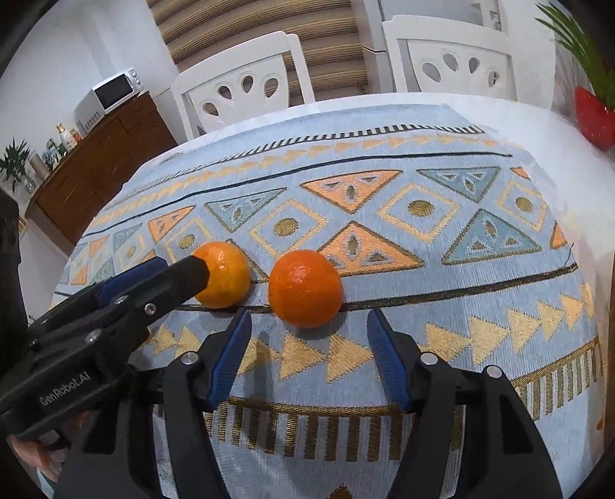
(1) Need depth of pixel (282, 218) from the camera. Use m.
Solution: 0.183 m
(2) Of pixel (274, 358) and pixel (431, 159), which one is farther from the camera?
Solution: pixel (431, 159)
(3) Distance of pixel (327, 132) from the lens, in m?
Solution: 0.264 m
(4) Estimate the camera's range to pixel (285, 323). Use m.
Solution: 0.135 m
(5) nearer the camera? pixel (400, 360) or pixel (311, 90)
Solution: pixel (400, 360)
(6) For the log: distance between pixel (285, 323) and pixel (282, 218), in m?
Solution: 0.084 m
